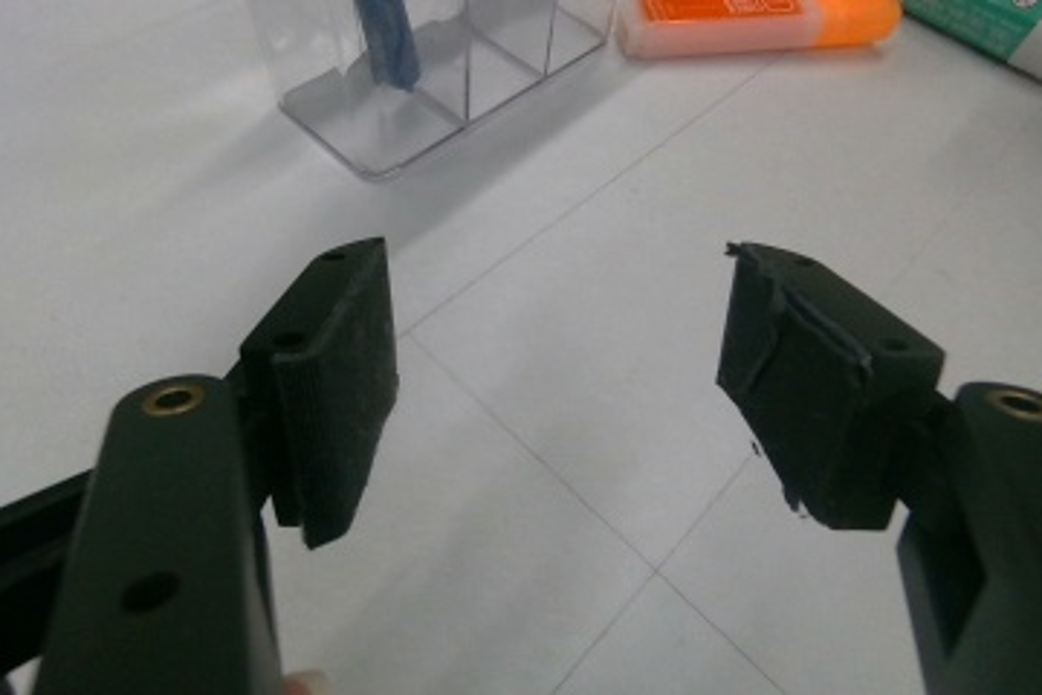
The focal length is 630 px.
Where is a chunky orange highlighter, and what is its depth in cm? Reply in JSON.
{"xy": [652, 36], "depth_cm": 24.6}
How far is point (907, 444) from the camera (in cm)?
8.0
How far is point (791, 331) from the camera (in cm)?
9.1
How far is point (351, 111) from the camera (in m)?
0.196
